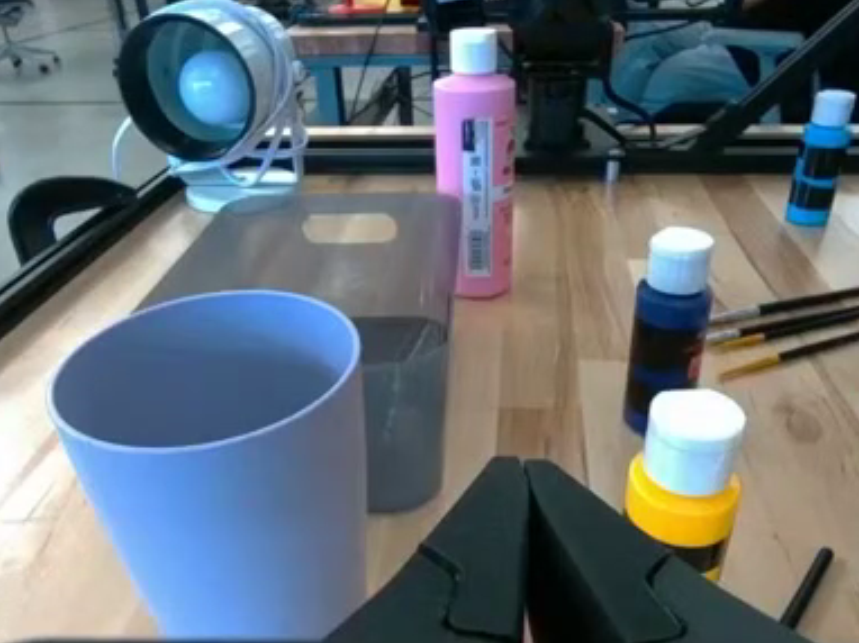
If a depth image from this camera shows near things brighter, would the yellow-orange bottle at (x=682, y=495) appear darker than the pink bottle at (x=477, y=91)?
no
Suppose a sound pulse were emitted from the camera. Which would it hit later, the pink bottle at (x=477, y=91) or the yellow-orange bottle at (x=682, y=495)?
the pink bottle
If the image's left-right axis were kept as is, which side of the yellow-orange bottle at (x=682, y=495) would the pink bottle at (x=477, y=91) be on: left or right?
left
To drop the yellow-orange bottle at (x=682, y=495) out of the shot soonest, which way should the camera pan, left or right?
left
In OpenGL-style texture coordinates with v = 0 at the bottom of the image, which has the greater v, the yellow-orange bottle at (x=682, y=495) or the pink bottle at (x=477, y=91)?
the pink bottle
